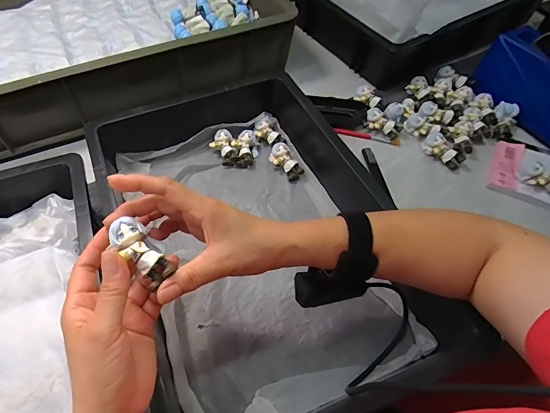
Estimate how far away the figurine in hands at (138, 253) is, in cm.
26.8
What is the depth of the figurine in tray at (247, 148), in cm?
55.0
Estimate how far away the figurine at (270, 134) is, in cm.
56.2
